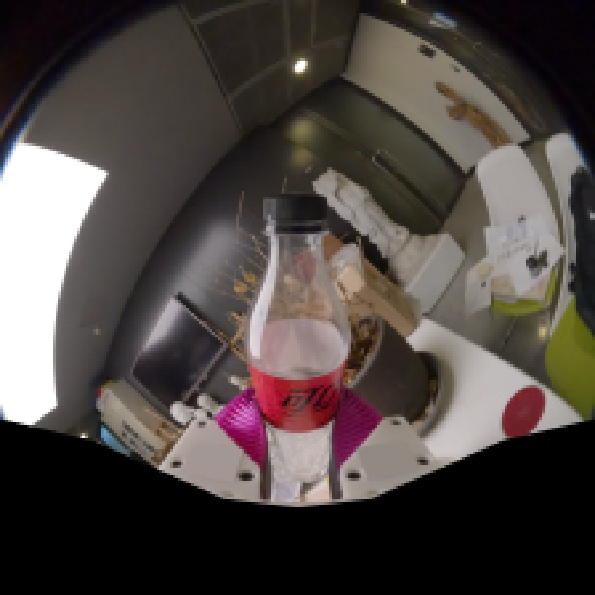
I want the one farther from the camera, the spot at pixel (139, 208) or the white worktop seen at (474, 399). The spot at pixel (139, 208) sits farther back.
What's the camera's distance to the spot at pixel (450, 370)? Roughly 0.40 metres from the viewpoint.
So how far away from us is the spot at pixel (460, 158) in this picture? Around 2.43 metres.
